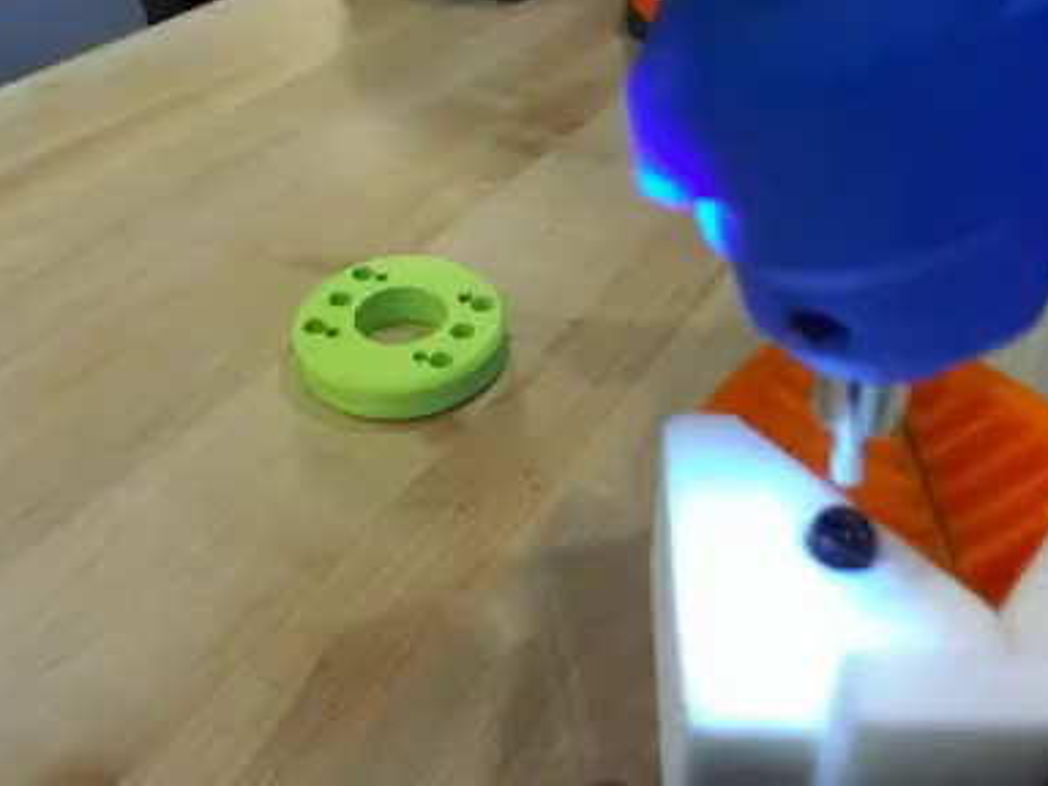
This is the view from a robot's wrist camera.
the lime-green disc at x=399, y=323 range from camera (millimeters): 438
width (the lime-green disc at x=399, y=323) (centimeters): 8.5
